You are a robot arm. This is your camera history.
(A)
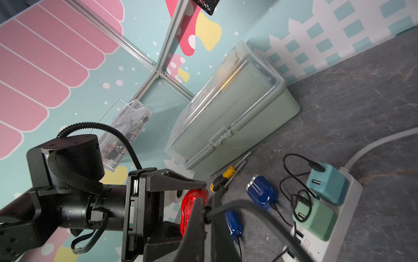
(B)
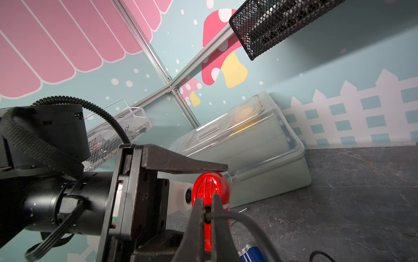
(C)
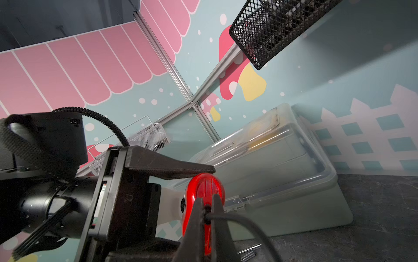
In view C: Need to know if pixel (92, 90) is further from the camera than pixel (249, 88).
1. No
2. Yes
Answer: 2
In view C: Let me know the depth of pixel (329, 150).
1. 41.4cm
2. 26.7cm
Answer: 1
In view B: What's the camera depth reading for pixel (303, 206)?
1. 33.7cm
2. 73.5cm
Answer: 1
